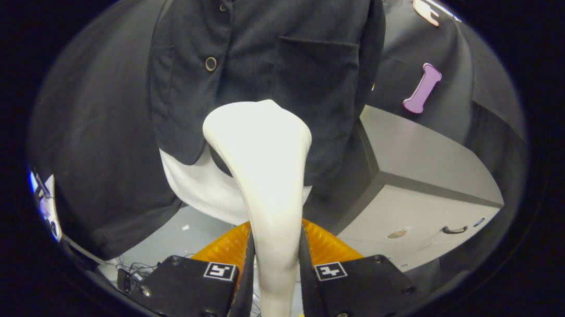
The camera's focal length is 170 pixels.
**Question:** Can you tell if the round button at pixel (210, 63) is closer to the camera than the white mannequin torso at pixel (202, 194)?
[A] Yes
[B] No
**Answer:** A

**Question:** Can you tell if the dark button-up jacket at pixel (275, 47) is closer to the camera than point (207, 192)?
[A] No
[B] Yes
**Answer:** B

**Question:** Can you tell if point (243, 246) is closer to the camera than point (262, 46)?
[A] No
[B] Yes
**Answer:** B

